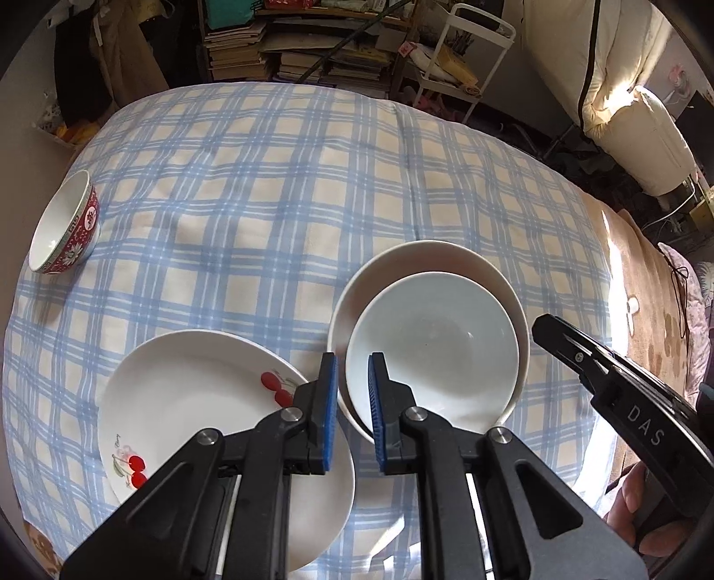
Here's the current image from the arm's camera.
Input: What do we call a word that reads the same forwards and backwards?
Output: It is called a palindrome.
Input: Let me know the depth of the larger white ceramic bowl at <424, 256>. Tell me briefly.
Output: Estimated at 6.4 inches.
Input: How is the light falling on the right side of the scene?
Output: Bright sunlight makes strong, glaring patches along the right side.
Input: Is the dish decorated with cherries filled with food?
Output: No, there is no food in the dish with the cherries.
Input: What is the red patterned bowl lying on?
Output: The checked cloth
